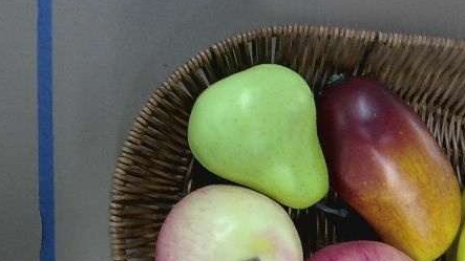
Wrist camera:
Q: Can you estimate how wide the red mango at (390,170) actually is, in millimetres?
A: 64 mm
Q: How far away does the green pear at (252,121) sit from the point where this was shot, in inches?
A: 10.3 in
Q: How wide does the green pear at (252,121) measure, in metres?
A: 0.072 m
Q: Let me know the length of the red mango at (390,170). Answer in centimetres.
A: 11.1 cm
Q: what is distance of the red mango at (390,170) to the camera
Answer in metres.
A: 0.272 m
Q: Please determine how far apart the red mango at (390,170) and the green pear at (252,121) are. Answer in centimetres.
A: 8.5 cm
